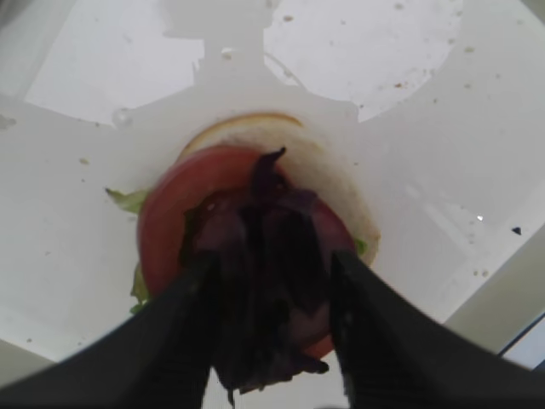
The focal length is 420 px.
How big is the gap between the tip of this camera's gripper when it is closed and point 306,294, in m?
0.016

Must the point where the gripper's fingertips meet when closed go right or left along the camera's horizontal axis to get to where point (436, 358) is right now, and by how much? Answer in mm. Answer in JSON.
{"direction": "right", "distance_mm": 24}

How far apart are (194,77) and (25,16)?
5.6cm

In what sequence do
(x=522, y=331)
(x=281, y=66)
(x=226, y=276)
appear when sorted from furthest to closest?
1. (x=522, y=331)
2. (x=281, y=66)
3. (x=226, y=276)

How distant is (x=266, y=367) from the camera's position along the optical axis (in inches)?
5.16

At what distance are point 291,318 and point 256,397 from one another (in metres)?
0.101

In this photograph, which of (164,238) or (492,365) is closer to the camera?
(492,365)

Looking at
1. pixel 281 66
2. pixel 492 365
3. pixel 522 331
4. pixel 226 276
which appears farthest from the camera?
pixel 522 331

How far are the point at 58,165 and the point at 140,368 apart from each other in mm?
115

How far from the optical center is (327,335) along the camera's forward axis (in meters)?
0.151

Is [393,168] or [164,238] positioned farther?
[393,168]

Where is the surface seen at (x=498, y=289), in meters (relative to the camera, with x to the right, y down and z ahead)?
(0.101, 0.047, 0.190)

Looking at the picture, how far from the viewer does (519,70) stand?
0.157 m

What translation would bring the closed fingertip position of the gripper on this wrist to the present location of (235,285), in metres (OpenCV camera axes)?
(-0.013, 0.003, 0.006)

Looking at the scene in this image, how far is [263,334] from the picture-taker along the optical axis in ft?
0.422

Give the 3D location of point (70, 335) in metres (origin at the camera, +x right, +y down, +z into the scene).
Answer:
(-0.090, 0.067, 0.186)

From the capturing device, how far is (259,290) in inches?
4.99

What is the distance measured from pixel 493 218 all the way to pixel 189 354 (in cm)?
14.9

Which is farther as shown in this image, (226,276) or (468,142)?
(468,142)

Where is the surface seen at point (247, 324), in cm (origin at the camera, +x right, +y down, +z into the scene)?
(-0.8, 4.2, 12.6)

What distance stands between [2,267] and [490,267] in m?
0.210

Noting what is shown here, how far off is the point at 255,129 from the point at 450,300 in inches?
4.98

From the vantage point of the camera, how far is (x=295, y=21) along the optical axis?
0.143m

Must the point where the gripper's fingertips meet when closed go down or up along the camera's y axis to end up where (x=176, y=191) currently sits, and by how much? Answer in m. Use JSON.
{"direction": "up", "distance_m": 0.026}

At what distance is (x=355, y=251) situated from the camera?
0.143 meters

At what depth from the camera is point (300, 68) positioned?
0.149 m

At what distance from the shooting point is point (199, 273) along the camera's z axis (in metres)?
0.101
